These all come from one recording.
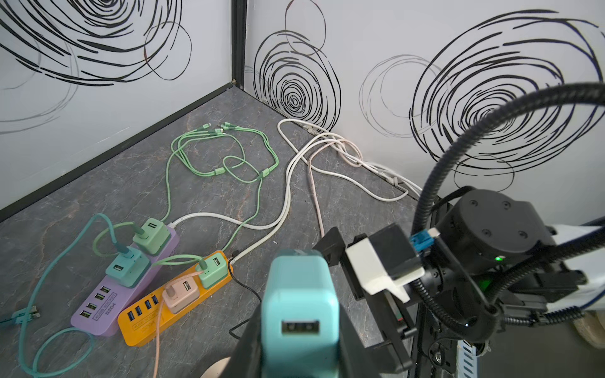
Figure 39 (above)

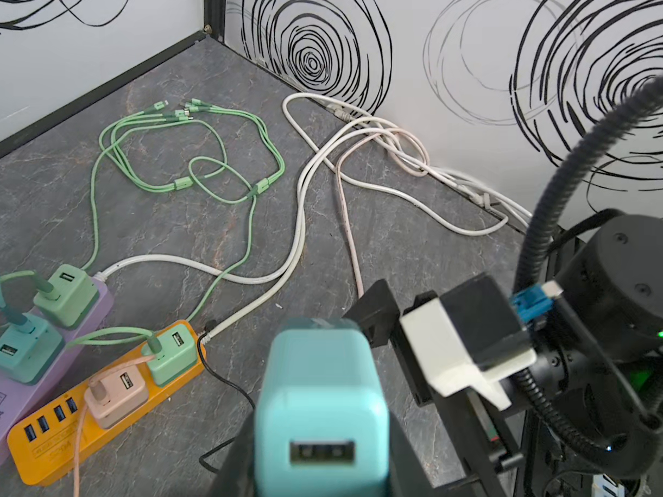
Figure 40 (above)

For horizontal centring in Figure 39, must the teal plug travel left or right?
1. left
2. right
2
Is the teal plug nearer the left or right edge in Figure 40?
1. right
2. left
2
